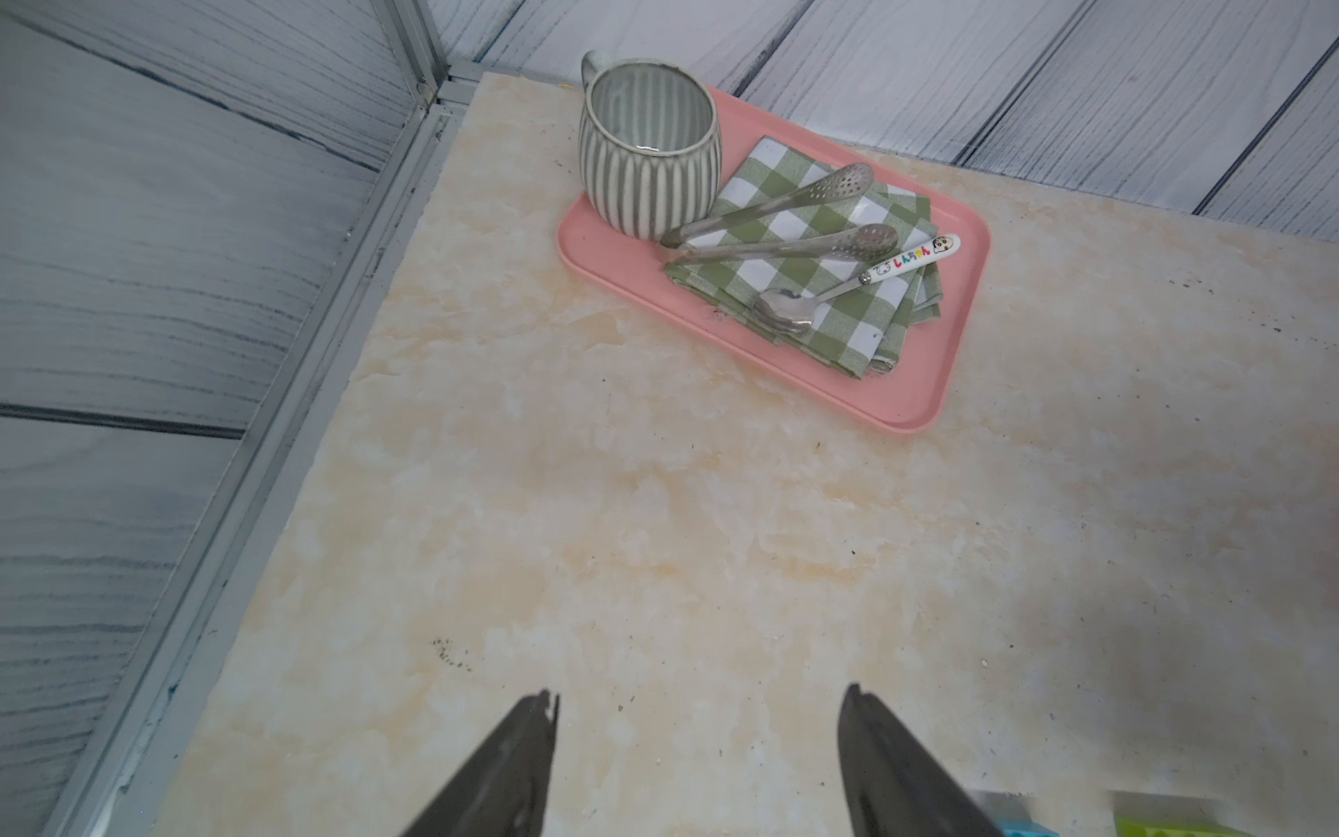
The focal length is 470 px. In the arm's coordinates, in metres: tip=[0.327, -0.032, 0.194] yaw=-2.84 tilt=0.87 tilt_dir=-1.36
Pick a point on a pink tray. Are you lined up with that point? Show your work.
Pink tray: pixel (899, 399)
Going straight down, the gripper lands at: (649, 670)
Offset right in the image ≈ 0.175 m
Offset up in the image ≈ 0.165 m
Image right, in the arm's axes = (cos(yaw), sin(yaw)) = (cos(-2.84), sin(-2.84)) = (-0.955, -0.297)
Image up, in the arm's axes = (-sin(yaw), cos(yaw)) = (0.297, -0.955)
Move = offset right · image right + offset up · image up = 0.175 · (-0.955, -0.297) + 0.165 · (0.297, -0.955) = (-0.118, -0.210) m
Goal = tip + move = (0.327, -0.032) + (-0.118, -0.210) = (0.209, -0.242) m
Distance to move = √((-0.118)² + (-0.210)²) = 0.241 m
Lined up (within 0.02 m)? 0.241 ≥ 0.02, so no
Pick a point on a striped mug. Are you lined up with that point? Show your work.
Striped mug: pixel (648, 117)
Going straight down, the gripper lands at: (649, 670)
Offset right in the image ≈ -0.011 m
Offset up in the image ≈ 0.350 m
Image right, in the arm's axes = (cos(yaw), sin(yaw)) = (cos(-2.84), sin(-2.84)) = (-0.955, -0.297)
Image up, in the arm's axes = (-sin(yaw), cos(yaw)) = (0.297, -0.955)
Move = offset right · image right + offset up · image up = -0.011 · (-0.955, -0.297) + 0.350 · (0.297, -0.955) = (0.114, -0.331) m
Goal = tip + move = (0.327, -0.032) + (0.114, -0.331) = (0.441, -0.363) m
Distance to move = √(0.114² + (-0.331)²) = 0.350 m
Lined up (within 0.02 m)? 0.350 ≥ 0.02, so no
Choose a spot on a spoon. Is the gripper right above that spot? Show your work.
Spoon: pixel (848, 181)
Going straight down, the gripper lands at: (649, 670)
Offset right in the image ≈ 0.146 m
Offset up in the image ≈ 0.327 m
Image right, in the arm's axes = (cos(yaw), sin(yaw)) = (cos(-2.84), sin(-2.84)) = (-0.955, -0.297)
Image up, in the arm's axes = (-sin(yaw), cos(yaw)) = (0.297, -0.955)
Move = offset right · image right + offset up · image up = 0.146 · (-0.955, -0.297) + 0.327 · (0.297, -0.955) = (-0.042, -0.356) m
Goal = tip + move = (0.327, -0.032) + (-0.042, -0.356) = (0.285, -0.388) m
Distance to move = √((-0.042)² + (-0.356)²) = 0.358 m
Lined up (within 0.02 m)? 0.358 ≥ 0.02, so no
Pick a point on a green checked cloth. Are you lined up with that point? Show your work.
Green checked cloth: pixel (862, 323)
Going straight down, the gripper lands at: (649, 670)
Offset right in the image ≈ 0.147 m
Offset up in the image ≈ 0.213 m
Image right, in the arm's axes = (cos(yaw), sin(yaw)) = (cos(-2.84), sin(-2.84)) = (-0.955, -0.297)
Image up, in the arm's axes = (-sin(yaw), cos(yaw)) = (0.297, -0.955)
Move = offset right · image right + offset up · image up = 0.147 · (-0.955, -0.297) + 0.213 · (0.297, -0.955) = (-0.077, -0.247) m
Goal = tip + move = (0.327, -0.032) + (-0.077, -0.247) = (0.250, -0.279) m
Distance to move = √((-0.077)² + (-0.247)²) = 0.259 m
Lined up (within 0.02 m)? 0.259 ≥ 0.02, so no
